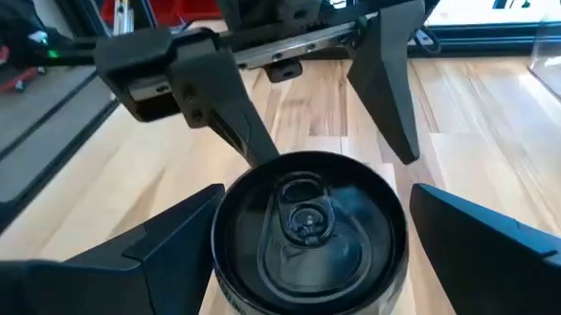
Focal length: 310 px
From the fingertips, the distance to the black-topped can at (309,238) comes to 0.017 m.
